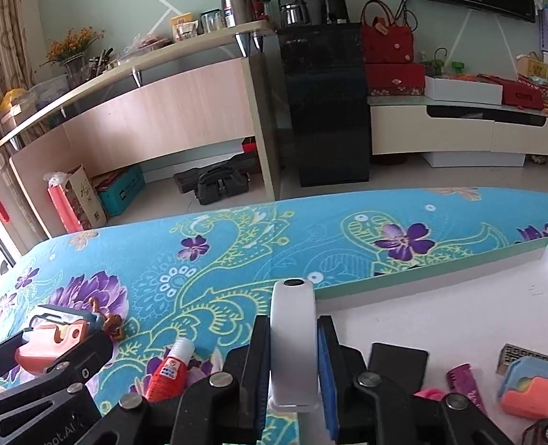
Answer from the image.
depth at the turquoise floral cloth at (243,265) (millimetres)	312
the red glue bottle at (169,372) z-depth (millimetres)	205
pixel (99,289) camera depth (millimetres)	329
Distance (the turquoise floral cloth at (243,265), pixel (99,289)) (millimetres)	203
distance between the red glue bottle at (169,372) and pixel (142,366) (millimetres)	47
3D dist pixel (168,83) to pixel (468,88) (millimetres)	1413
